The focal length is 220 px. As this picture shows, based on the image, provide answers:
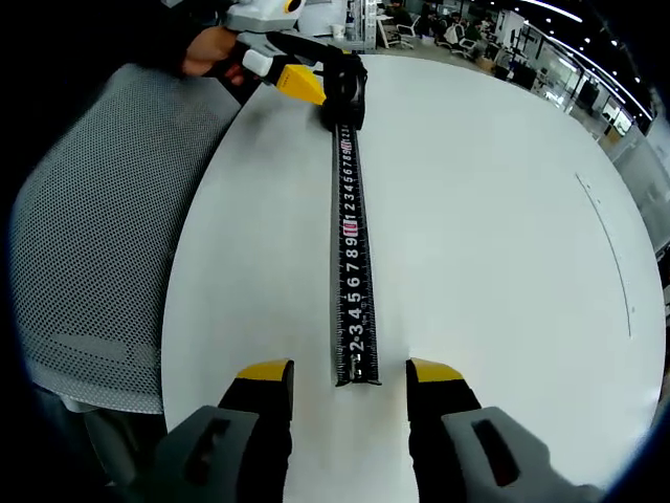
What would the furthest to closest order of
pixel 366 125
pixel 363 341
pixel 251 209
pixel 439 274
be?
pixel 366 125
pixel 251 209
pixel 439 274
pixel 363 341

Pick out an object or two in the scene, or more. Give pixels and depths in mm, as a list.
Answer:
- blade (348, 241): 152 mm

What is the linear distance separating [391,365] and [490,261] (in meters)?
0.112

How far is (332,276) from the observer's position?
15.0cm

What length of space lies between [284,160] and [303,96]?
73 millimetres

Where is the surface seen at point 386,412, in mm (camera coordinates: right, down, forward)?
(27, 97, 113)

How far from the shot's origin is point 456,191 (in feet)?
0.595

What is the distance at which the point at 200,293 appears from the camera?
151 mm

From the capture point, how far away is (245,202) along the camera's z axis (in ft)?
0.608

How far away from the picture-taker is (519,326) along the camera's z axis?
128 millimetres

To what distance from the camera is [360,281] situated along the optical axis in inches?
5.53

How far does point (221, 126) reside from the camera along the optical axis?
0.261m

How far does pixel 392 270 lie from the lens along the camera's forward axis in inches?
6.00

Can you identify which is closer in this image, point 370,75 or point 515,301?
point 515,301

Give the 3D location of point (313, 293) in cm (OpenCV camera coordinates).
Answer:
(-2.1, 2.5, 14.8)

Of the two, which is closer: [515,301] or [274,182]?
[515,301]

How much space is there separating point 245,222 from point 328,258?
81mm

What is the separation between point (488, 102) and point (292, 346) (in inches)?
19.77
